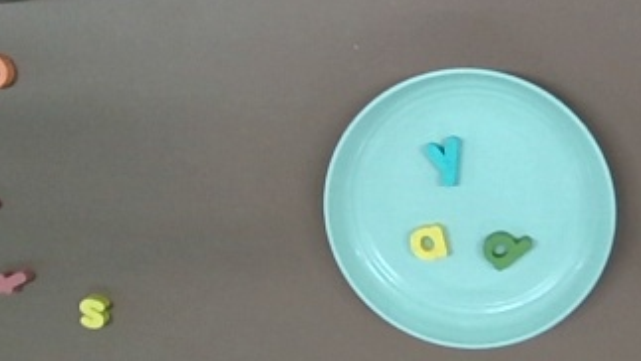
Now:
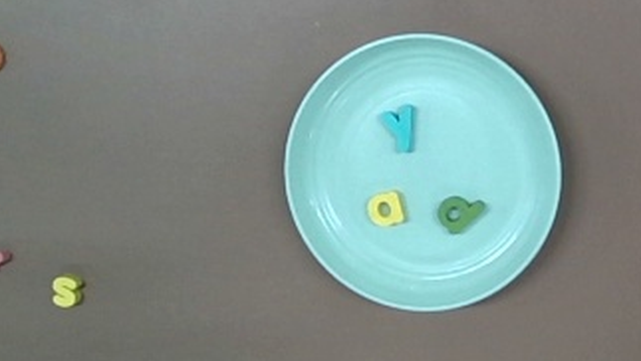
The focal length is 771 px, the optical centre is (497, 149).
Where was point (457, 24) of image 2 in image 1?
[507, 52]
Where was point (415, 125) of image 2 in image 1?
[461, 158]
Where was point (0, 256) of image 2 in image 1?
[23, 276]
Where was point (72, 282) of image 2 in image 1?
[100, 304]
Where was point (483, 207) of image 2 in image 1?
[530, 242]
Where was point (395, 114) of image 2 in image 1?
[440, 145]
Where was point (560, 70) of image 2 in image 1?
[617, 103]
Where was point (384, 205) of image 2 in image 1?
[426, 239]
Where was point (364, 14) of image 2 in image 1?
[406, 38]
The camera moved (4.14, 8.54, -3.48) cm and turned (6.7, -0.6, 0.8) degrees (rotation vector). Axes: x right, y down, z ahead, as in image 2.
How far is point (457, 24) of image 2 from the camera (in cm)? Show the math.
Same point in image 1: (507, 52)
Lens distortion: small
Without the rotation = (507, 52) rotated by (-6.7, 0.6, -0.8) degrees = (514, 142)
Shift in y = 142 - 24 = 118 px
Pixels from centre = 142 - 149 = -7 px
Depth = (focal length * move down - pixels from centre * move ahead) / shift = (771 * 8.54 - (-7) * (-3.48)) / 118 = (6584.34 - 24.36) / 118 = 6559.98 / 118 = 55.6 cm
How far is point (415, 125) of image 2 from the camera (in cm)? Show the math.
Same point in image 1: (461, 158)
Lens distortion: small
Without the rotation = (461, 158) rotated by (-6.7, 0.6, -0.8) degrees = (470, 249)
Shift in y = 249 - 125 = 124 px
Pixels from centre = 249 - 149 = 100 px
Depth = (focal length * move down - pixels from centre * move ahead) / shift = (771 * 8.54 - 100 * (-3.48)) / 124 = (6584.34 - (-348)) / 124 = 6932.34 / 124 = 55.9 cm
